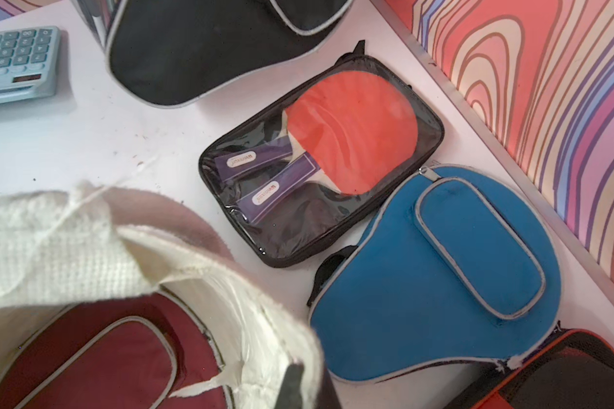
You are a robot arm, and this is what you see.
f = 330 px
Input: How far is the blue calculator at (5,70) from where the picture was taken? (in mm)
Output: 419 millimeters.
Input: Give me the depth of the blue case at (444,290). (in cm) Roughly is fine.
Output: 34 centimeters.
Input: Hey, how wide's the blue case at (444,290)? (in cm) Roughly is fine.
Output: 25 centimeters.
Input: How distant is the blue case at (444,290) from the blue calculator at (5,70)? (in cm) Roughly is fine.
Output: 59 centimeters.
